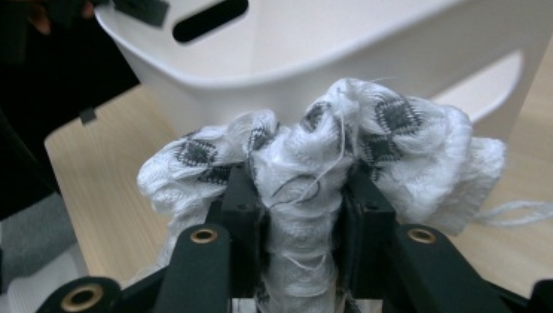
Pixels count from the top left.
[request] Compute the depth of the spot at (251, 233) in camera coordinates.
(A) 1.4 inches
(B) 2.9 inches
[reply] (B)
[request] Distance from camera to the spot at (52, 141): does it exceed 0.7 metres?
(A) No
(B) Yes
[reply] (A)
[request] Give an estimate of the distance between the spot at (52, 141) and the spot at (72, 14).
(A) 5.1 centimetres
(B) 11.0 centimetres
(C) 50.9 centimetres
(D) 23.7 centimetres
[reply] (D)
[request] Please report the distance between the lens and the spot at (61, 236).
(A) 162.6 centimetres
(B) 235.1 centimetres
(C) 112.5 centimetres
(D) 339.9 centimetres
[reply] (C)
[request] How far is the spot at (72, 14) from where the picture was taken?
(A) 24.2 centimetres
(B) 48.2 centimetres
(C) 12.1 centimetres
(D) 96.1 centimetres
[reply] (A)
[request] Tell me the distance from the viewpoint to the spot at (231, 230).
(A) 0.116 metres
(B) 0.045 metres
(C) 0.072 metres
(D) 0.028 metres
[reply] (C)
